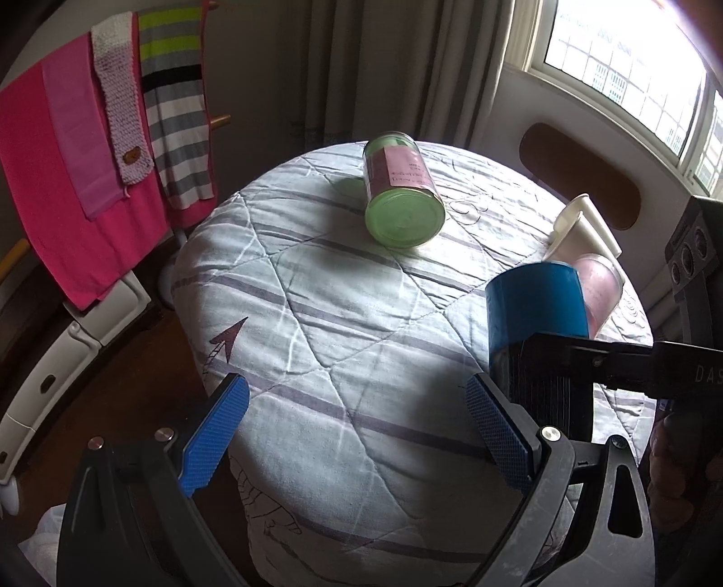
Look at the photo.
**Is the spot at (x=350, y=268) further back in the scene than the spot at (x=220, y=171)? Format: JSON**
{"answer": false}

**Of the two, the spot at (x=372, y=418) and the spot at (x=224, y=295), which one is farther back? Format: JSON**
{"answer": "spot at (x=224, y=295)"}

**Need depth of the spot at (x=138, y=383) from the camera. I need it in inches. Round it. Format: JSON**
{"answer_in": 29}

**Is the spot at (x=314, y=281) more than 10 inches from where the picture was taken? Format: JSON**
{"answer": false}

